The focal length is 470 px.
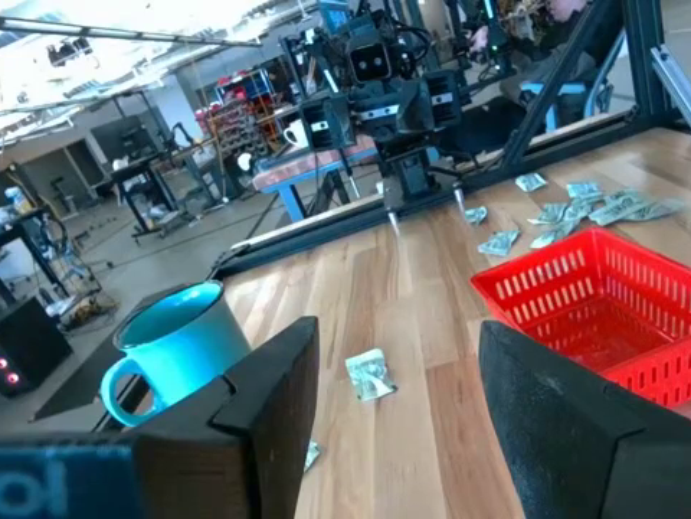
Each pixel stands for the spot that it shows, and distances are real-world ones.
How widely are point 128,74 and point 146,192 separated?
40.71 inches

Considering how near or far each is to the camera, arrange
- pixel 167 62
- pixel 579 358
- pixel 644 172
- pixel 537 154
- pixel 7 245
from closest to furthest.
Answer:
pixel 579 358 < pixel 644 172 < pixel 537 154 < pixel 7 245 < pixel 167 62

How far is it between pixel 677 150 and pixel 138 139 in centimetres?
450.6

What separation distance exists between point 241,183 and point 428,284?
4.371 metres

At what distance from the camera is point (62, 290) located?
3637 mm

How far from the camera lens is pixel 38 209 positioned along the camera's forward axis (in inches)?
139.88

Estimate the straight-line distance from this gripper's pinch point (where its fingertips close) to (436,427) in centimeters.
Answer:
24.0

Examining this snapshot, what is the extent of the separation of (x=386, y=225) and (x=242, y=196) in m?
4.104

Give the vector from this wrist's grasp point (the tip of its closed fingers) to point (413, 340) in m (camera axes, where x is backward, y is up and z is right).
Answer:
(-0.315, -0.054, 0.048)

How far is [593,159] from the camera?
2.094 ft

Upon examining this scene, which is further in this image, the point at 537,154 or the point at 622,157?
the point at 537,154

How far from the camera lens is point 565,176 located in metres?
0.629

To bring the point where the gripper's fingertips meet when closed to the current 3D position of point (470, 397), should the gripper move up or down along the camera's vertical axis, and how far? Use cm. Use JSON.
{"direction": "down", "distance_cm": 8.0}

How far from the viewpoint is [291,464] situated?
0.081 m

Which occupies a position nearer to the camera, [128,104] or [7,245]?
[7,245]

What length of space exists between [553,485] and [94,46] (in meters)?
4.850

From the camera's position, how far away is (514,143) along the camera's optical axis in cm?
70.5

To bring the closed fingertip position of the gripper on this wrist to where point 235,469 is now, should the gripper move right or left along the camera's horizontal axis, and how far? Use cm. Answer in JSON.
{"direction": "left", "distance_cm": 2.8}

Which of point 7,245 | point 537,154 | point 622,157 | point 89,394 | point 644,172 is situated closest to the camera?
point 644,172

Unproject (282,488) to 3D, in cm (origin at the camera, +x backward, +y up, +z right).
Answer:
(-7.6, -3.7, -1.0)

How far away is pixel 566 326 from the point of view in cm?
35.5

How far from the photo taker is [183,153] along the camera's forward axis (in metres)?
4.427

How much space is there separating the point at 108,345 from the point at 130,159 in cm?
198.5

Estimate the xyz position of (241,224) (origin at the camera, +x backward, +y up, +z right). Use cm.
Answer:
(-390.0, 29.1, -85.8)

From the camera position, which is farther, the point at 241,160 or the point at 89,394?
the point at 241,160

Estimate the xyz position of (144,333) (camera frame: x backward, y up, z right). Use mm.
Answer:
(-464, -73, -197)

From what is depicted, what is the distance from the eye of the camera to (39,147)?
4.170m
